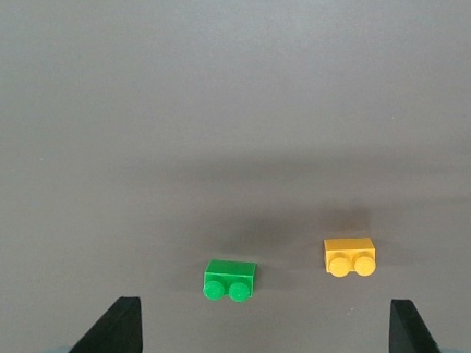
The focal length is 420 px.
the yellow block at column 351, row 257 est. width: 6.5 cm
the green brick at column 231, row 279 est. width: 6.3 cm
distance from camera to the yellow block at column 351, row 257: 53.2 cm
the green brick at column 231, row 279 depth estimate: 53.3 cm
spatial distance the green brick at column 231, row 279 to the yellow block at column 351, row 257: 15.4 cm
